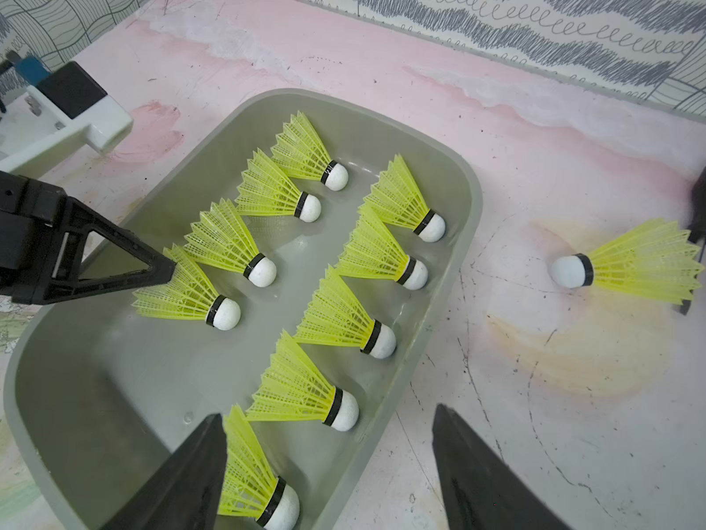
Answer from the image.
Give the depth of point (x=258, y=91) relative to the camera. 0.395 metres
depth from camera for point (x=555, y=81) 0.387 metres
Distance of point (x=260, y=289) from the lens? 0.278 metres
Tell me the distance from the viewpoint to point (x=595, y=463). 0.228 metres
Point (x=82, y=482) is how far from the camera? 0.178 metres
